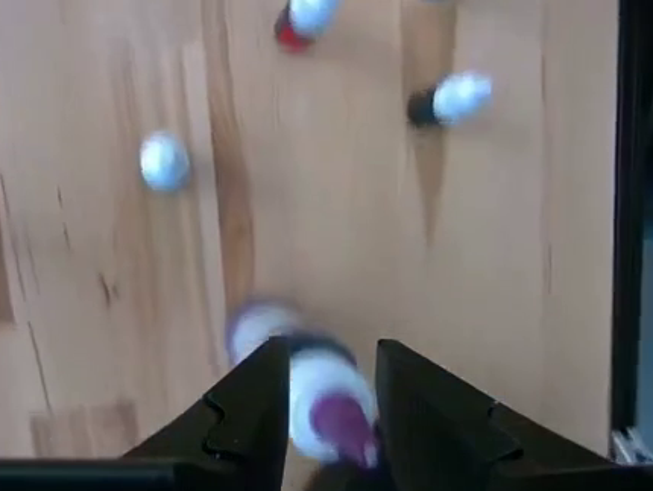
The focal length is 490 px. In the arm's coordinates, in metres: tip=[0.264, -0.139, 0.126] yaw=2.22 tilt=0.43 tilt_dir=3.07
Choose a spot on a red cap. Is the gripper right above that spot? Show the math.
Red cap: pixel (339, 420)
Where the gripper would land: (243, 314)
Offset right in the image ≈ 0.007 m
Offset up in the image ≈ -0.020 m
Image right, in the arm's axes = (cos(yaw), sin(yaw)) = (cos(2.22), sin(2.22)) = (-0.605, 0.797)
Image up, in the arm's axes = (-sin(yaw), cos(yaw)) = (-0.797, -0.605)
Move = offset right × image right + offset up × image up = 0.007 × (-0.605, 0.797) + (-0.020) × (-0.797, -0.605) = (0.012, 0.018) m
Target = tip + move = (0.264, -0.139) + (0.012, 0.018) = (0.276, -0.121) m
Length of the move = √(0.012² + 0.018²) = 0.022 m
Lined up (within 0.02 m)? 0.022 ≥ 0.02, so no
